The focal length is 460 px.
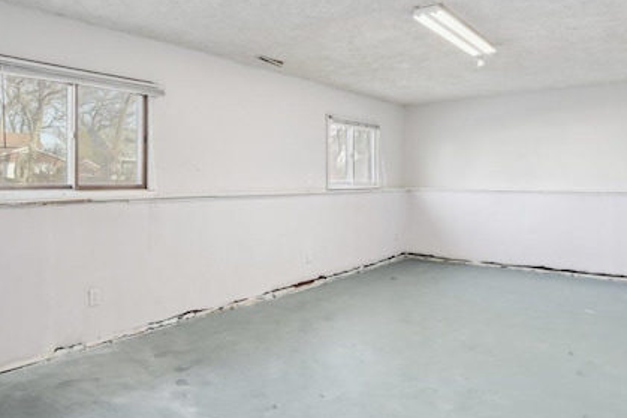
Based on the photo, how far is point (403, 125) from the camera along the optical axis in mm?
6976

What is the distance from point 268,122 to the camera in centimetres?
463

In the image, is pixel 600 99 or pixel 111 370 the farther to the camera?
pixel 600 99

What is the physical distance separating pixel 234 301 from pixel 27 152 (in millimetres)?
2136

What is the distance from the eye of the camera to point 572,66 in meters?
4.57

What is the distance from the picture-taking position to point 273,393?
2.57 metres

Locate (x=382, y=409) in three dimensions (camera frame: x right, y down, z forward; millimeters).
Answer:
(344, 1007, 2409)

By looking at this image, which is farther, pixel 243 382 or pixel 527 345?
pixel 527 345

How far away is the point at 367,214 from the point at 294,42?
9.46ft

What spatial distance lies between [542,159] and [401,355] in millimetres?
3960

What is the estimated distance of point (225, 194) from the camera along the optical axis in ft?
13.7

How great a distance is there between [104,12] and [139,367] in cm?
231

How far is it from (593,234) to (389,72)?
123 inches

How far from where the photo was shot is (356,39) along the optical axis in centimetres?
363

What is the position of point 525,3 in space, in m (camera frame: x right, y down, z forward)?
(1.35, -1.31, 2.92)

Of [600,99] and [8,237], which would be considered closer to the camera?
[8,237]

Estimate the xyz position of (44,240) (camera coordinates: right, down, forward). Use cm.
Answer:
(-174, 20, 293)

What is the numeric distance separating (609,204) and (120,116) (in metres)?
5.32

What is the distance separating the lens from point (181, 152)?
3.81m

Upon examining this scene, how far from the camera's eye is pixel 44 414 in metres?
2.33

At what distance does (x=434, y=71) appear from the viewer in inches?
187

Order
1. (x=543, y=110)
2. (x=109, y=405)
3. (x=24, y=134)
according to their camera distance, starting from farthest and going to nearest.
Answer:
(x=543, y=110)
(x=24, y=134)
(x=109, y=405)

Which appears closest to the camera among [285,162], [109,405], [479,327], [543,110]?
[109,405]
